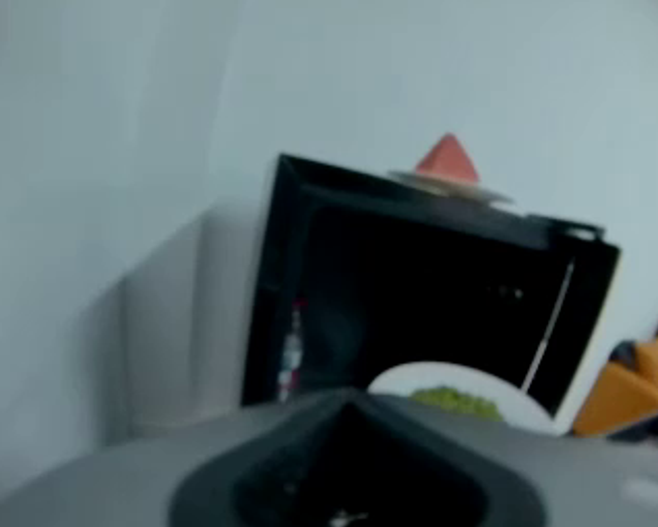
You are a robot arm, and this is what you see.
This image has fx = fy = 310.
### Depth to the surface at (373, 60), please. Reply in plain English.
The depth of the surface at (373, 60) is 58.6 cm.

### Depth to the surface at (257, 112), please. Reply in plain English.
The depth of the surface at (257, 112) is 57.5 cm.

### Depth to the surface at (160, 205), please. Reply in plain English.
The depth of the surface at (160, 205) is 56.7 cm.

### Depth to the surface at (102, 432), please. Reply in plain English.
The depth of the surface at (102, 432) is 51.8 cm.

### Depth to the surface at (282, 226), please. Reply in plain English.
The depth of the surface at (282, 226) is 24.7 cm.

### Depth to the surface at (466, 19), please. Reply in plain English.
The depth of the surface at (466, 19) is 59.3 cm.

